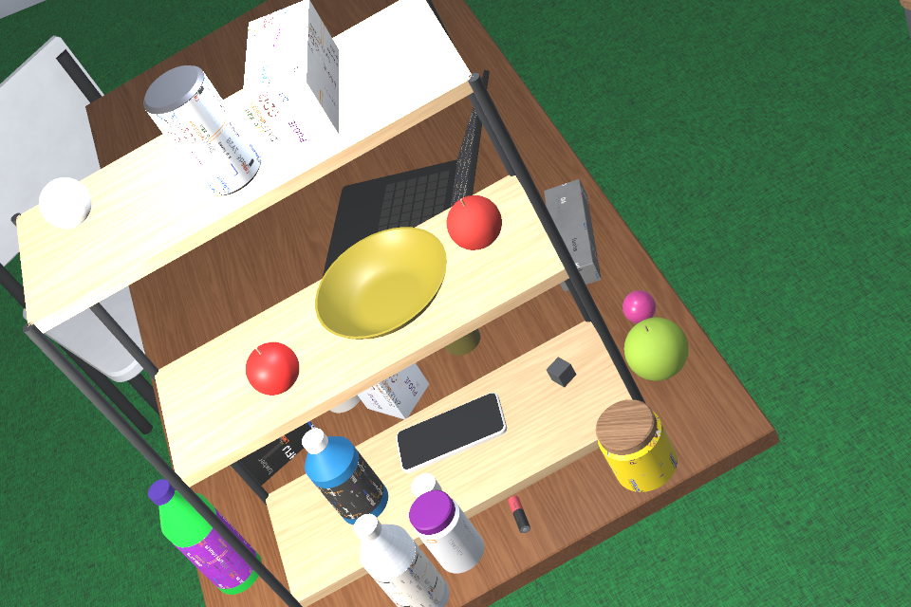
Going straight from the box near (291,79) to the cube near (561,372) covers 0.63 m.
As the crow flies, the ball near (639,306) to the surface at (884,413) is 0.84 m.
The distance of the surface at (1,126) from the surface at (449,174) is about 1.04 m.
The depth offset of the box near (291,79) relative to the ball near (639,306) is -0.48 m.
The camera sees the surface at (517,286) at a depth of 1.57 m.
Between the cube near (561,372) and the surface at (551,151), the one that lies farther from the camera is the surface at (551,151).
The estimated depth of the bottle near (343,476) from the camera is 1.75 m.
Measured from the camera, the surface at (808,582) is 2.33 m away.
